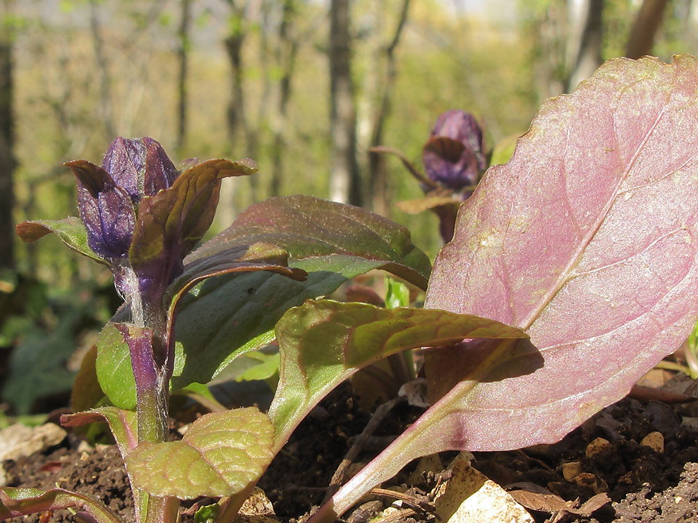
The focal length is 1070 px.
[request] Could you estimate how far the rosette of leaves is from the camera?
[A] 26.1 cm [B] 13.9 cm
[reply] B
